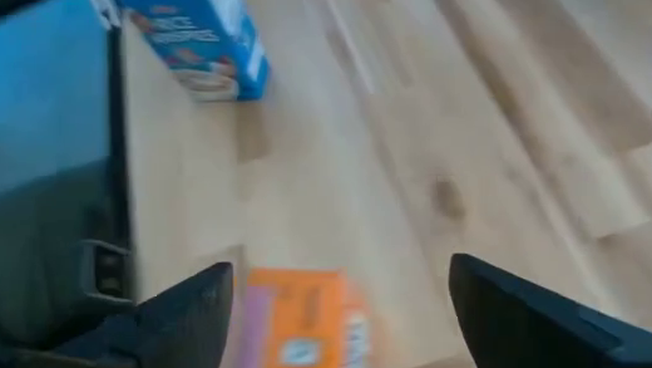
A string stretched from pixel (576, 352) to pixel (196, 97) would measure 0.374 m.
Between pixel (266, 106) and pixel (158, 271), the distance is 0.171 m.
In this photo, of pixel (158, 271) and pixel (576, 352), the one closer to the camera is pixel (576, 352).
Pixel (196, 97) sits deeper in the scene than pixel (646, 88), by 0.077 m.
